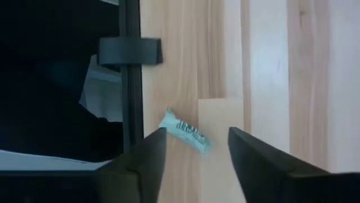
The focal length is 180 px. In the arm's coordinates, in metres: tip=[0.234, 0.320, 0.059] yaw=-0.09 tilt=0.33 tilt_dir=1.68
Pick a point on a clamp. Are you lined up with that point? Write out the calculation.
Clamp: pixel (130, 52)
Where the gripper would land: (196, 119)
Error right in the image ≈ -0.062 m
Error up in the image ≈ 0.064 m
Image right, in the arm's axes = (cos(yaw), sin(yaw)) = (cos(-0.09), sin(-0.09)) = (0.996, -0.090)
Image up, in the arm's axes = (-sin(yaw), cos(yaw)) = (0.090, 0.996)
Move = error right × image right + error up × image up = -0.062 × (0.996, -0.090) + 0.064 × (0.090, 0.996) = (-0.056, 0.069) m
Target = tip + move = (0.234, 0.320) + (-0.056, 0.069) = (0.178, 0.389) m
Length of the move = √((-0.056)² + 0.069²) = 0.089 m
Lined up (within 0.02 m)? 0.089 ≥ 0.02, so no
